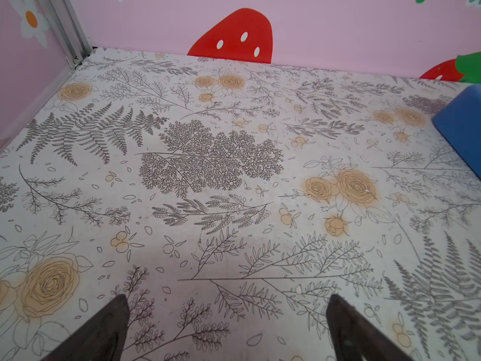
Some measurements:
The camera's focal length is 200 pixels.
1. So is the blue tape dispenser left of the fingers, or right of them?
right
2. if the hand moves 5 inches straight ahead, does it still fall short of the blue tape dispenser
yep
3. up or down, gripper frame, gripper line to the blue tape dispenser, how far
up by 2.2 inches
